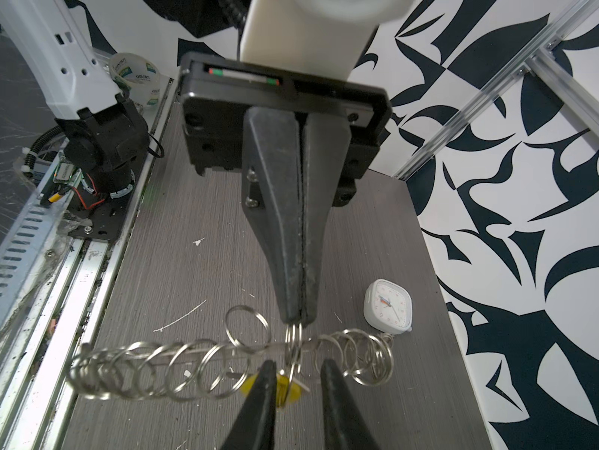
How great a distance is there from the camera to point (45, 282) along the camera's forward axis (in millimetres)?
327

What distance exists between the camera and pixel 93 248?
1.221 feet

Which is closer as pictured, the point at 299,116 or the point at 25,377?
the point at 299,116

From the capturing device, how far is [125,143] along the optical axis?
341 millimetres

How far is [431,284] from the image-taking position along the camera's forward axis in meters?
0.661

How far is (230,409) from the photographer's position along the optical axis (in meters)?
0.347

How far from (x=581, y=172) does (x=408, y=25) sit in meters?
0.445

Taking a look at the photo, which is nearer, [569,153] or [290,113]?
[290,113]

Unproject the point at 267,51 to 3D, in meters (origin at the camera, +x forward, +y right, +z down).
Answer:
(0.110, -0.014, -0.071)

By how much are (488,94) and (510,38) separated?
0.114m

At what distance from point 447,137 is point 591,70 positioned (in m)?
0.296

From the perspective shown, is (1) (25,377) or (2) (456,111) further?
(2) (456,111)

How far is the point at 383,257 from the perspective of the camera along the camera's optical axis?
627mm

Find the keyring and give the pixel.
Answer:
[207, 368]

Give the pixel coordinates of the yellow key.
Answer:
(288, 386)

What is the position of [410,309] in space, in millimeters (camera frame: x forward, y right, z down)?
(513, 228, 164)

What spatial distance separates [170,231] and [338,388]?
42.9 centimetres

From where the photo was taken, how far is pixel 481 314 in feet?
1.955

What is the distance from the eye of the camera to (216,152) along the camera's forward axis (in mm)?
133
